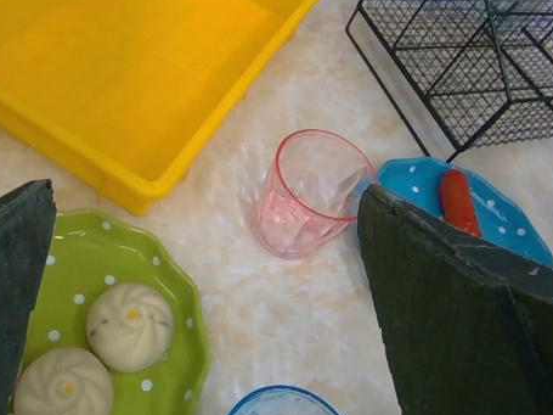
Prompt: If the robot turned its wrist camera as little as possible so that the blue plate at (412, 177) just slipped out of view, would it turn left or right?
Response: left

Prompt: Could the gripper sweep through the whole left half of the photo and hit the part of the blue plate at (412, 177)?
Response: no

